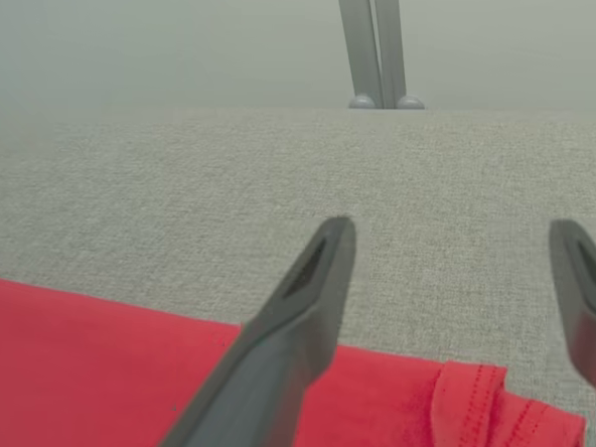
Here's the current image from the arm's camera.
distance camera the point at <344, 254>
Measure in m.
0.101 m
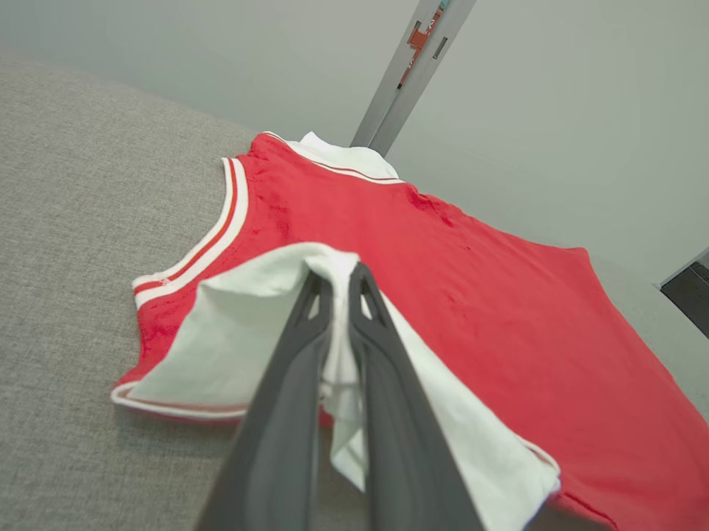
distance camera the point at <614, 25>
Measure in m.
0.603 m
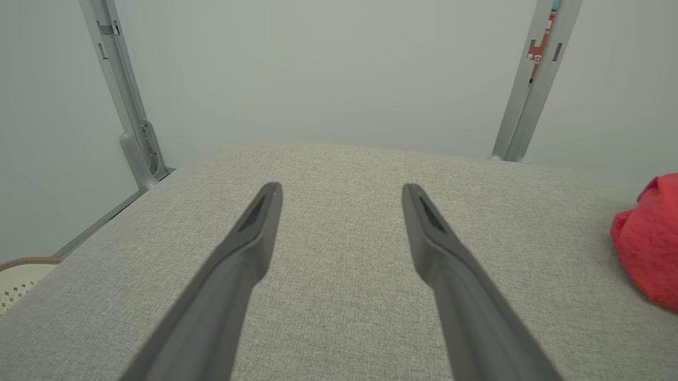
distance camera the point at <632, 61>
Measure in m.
0.572 m
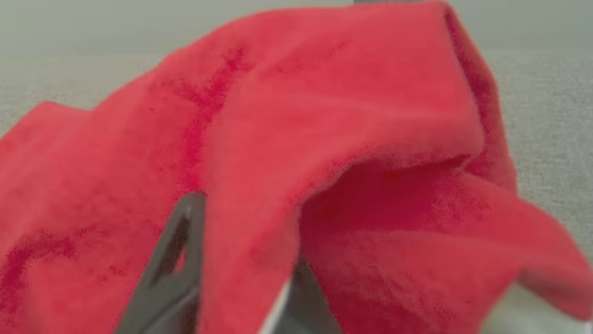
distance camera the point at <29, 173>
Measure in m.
0.116 m
